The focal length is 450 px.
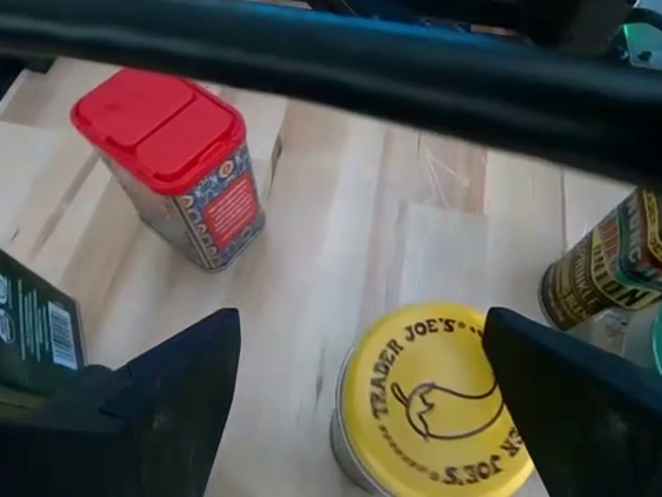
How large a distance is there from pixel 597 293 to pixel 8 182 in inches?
12.55

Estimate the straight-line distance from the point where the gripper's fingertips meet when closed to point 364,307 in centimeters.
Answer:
12.0

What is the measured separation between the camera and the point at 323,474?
0.194 m

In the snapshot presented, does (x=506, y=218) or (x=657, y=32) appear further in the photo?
(x=657, y=32)

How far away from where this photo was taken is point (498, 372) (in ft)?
0.327

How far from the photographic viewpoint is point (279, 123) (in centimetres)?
28.2

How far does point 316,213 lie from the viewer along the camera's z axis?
253 millimetres

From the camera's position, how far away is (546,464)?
0.083 metres

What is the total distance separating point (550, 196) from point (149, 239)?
230mm

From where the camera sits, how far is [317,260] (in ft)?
0.786

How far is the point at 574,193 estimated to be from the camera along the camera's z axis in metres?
0.261

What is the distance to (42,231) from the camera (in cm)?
24.5

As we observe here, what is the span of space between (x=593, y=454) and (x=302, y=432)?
0.150 meters

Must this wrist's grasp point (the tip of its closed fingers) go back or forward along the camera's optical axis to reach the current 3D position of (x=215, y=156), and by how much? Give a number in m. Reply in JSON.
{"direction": "forward", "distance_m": 0.064}

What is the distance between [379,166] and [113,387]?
223 mm

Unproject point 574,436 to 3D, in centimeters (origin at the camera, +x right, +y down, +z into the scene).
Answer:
(4.1, 3.2, 7.5)

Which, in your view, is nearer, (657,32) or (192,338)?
(192,338)

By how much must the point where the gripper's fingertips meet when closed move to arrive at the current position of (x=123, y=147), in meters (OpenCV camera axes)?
(-0.089, -0.058, 0.061)

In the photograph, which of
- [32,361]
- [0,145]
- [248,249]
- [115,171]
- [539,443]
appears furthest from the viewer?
[0,145]

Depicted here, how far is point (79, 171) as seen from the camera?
26.3cm

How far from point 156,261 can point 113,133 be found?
0.277 feet

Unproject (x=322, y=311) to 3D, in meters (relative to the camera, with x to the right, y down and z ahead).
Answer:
(-0.005, 0.032, 0.227)

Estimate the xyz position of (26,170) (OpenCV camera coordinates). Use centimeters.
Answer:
(-18.3, -4.7, 26.3)

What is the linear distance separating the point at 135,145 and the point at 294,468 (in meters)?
0.151

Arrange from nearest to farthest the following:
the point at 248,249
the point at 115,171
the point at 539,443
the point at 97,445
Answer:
the point at 97,445
the point at 539,443
the point at 115,171
the point at 248,249

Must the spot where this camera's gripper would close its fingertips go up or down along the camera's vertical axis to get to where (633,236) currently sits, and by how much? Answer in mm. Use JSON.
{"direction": "up", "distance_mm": 23}

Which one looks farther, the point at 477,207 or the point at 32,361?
the point at 477,207
